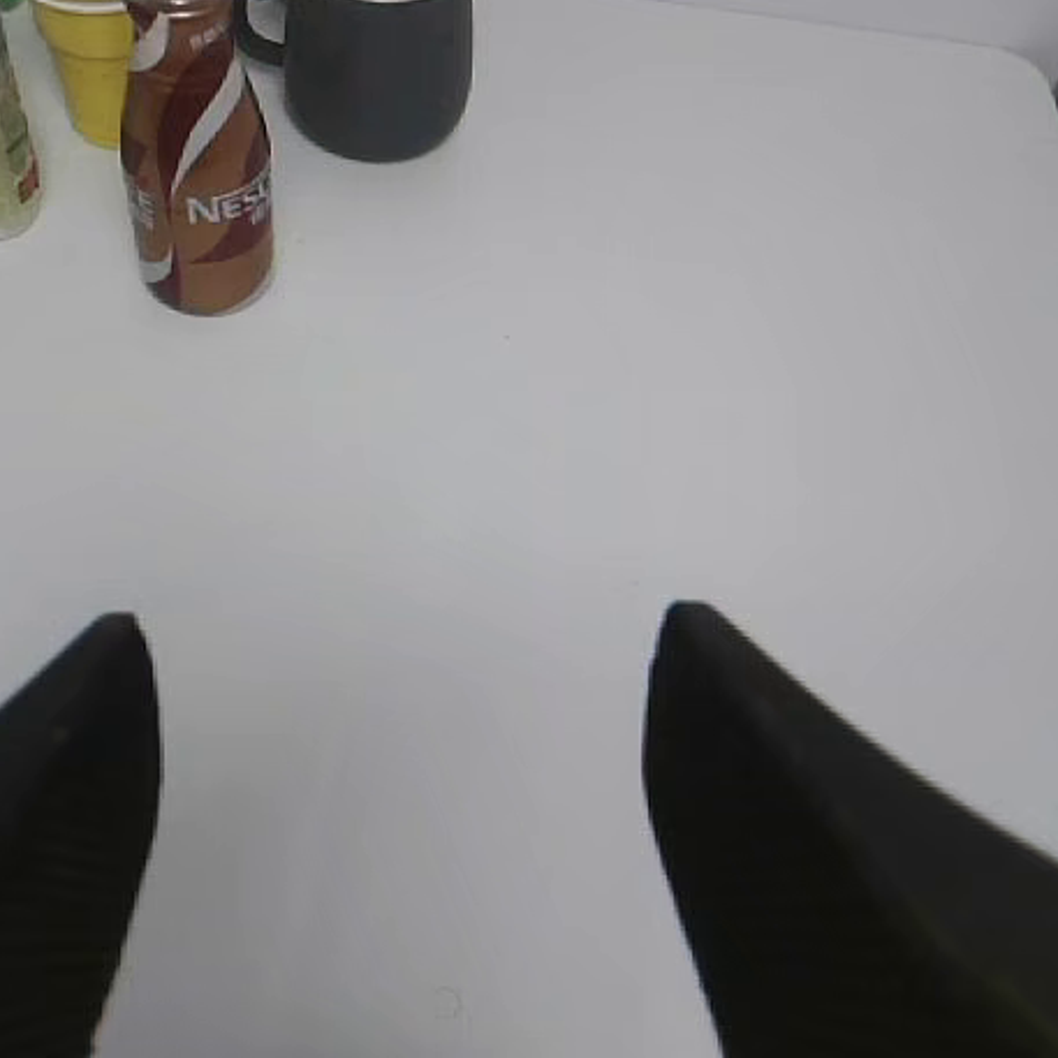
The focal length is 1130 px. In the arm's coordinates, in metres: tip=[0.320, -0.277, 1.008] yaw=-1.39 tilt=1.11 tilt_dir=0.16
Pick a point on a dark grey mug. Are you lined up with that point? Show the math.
Dark grey mug: at (366, 42)
Where the gripper would land if lowered straight down: below the image
Error right in the image ≈ -0.006 m
Error up in the image ≈ 0.391 m
Image right, in the arm's axes = (cos(yaw), sin(yaw)) = (cos(-1.39), sin(-1.39)) = (0.180, -0.984)
Image up, in the arm's axes = (-sin(yaw), cos(yaw)) = (0.984, 0.180)
Move = error right * image right + error up * image up = -0.006 * (0.180, -0.984) + 0.391 * (0.984, 0.180) = (0.384, 0.076) m
Target = tip + move = (0.320, -0.277) + (0.384, 0.076) = (0.704, -0.201) m
Length of the move = sqrt(0.384^2 + 0.076^2) = 0.391 m
Lined up (within 0.02 m)? 0.391 >= 0.02, so no
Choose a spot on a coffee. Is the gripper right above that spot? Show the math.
Coffee: at (197, 142)
Where the gripper would land if lowered straight down: below the image
Error right in the image ≈ -0.065 m
Error up in the image ≈ 0.289 m
Image right, in the arm's axes = (cos(yaw), sin(yaw)) = (cos(-1.39), sin(-1.39)) = (0.180, -0.984)
Image up, in the arm's axes = (-sin(yaw), cos(yaw)) = (0.984, 0.180)
Move = error right * image right + error up * image up = -0.065 * (0.180, -0.984) + 0.289 * (0.984, 0.180) = (0.273, 0.116) m
Target = tip + move = (0.320, -0.277) + (0.273, 0.116) = (0.593, -0.161) m
Length of the move = sqrt(0.273^2 + 0.116^2) = 0.297 m
Lined up (within 0.02 m)? 0.297 >= 0.02, so no
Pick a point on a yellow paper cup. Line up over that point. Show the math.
Yellow paper cup: at (89, 26)
Where the gripper would land if lowered straight down: below the image
Error right in the image ≈ -0.122 m
Error up in the image ≈ 0.390 m
Image right, in the arm's axes = (cos(yaw), sin(yaw)) = (cos(-1.39), sin(-1.39)) = (0.180, -0.984)
Image up, in the arm's axes = (-sin(yaw), cos(yaw)) = (0.984, 0.180)
Move = error right * image right + error up * image up = -0.122 * (0.180, -0.984) + 0.390 * (0.984, 0.180) = (0.362, 0.190) m
Target = tip + move = (0.320, -0.277) + (0.362, 0.190) = (0.682, -0.087) m
Length of the move = sqrt(0.362^2 + 0.190^2) = 0.409 m
Lined up to begin with (within 0.02 m)? 0.409 >= 0.02, so no
